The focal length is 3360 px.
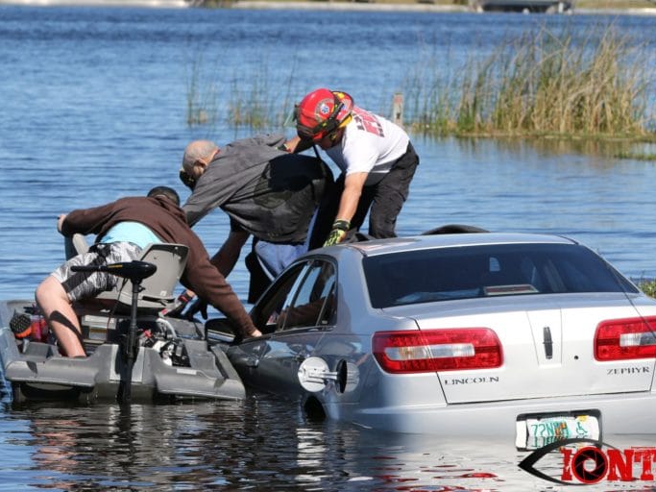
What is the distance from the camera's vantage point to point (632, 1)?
58.4m

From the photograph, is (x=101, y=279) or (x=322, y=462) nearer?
(x=322, y=462)

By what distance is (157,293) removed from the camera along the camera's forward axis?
19967 millimetres

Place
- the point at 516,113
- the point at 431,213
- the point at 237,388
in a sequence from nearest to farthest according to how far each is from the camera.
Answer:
the point at 237,388
the point at 431,213
the point at 516,113

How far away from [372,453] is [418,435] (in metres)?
0.76

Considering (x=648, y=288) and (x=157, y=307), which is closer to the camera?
(x=157, y=307)

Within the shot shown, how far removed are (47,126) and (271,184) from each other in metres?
48.3

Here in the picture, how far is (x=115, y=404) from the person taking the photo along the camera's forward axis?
19763 millimetres

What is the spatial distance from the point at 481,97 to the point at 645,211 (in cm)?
1946

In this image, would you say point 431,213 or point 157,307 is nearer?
point 157,307

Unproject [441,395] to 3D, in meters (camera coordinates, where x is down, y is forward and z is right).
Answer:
(0.71, 15.95, 0.54)

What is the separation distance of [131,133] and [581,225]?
29.2m

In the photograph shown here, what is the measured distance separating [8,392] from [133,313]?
10.4ft

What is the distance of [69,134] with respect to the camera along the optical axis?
224 feet

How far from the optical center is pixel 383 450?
660 inches

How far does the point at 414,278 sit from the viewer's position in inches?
680

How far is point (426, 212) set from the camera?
143 ft

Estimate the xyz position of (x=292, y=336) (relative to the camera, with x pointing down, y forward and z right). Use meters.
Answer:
(0.51, 18.78, -0.20)

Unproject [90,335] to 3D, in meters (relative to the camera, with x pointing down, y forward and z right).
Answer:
(0.56, 20.92, -1.48)

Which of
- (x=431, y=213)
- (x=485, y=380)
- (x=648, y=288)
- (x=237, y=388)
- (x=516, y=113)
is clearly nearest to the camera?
(x=485, y=380)

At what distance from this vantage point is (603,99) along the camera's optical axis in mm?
60697

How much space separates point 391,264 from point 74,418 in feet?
8.91

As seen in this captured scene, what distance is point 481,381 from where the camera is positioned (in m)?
15.9
